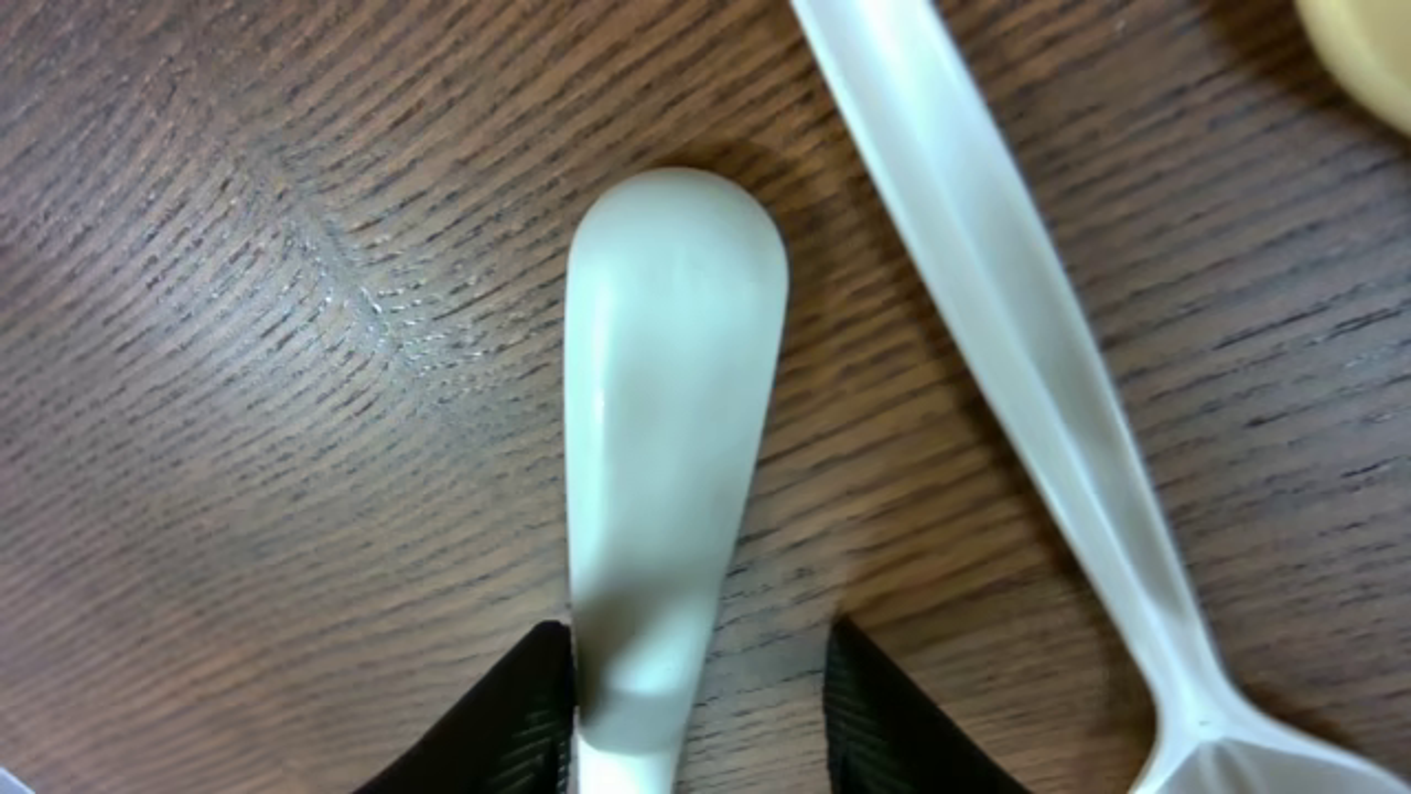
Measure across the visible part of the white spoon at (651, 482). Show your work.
Actual size ≈ 2.2 cm
Opposite edges: (567, 478), (747, 487)
Apparent size = √((747 − 567)² + (487 − 478)²) = 180 px
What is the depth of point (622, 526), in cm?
8.5
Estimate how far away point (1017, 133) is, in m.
0.067
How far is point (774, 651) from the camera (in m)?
0.098
